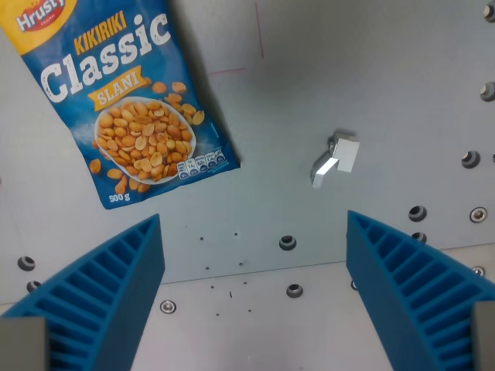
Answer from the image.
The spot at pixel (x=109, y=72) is 1.4 inches above the table.
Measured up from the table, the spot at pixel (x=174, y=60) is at 1.7 inches.
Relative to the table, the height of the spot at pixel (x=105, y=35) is 1.4 inches.
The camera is 16.8 inches above the table.
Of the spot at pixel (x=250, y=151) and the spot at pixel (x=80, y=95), the spot at pixel (x=80, y=95) is higher.
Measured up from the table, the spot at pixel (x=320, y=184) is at 0.7 inches.
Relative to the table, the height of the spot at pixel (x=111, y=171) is 0.7 inches.
